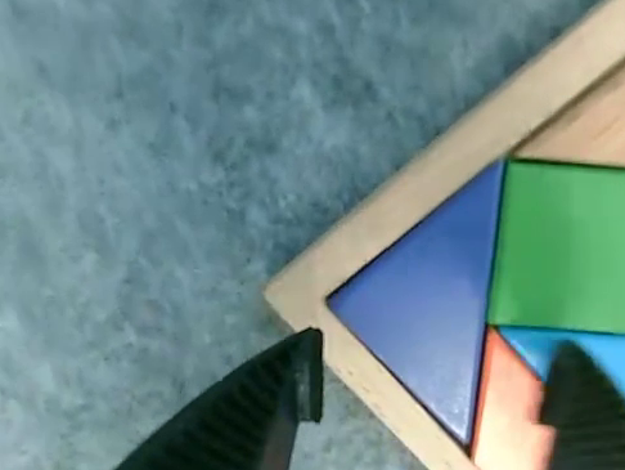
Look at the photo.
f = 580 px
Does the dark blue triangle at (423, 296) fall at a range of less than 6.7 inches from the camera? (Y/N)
Y
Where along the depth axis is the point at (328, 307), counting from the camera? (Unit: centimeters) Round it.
~13 centimeters
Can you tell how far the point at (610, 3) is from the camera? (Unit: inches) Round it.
~4 inches
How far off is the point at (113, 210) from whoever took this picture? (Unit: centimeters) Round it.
~13 centimeters
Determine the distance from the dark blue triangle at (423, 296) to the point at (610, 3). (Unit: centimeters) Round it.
~7 centimeters
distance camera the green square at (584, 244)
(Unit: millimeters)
~116 millimeters
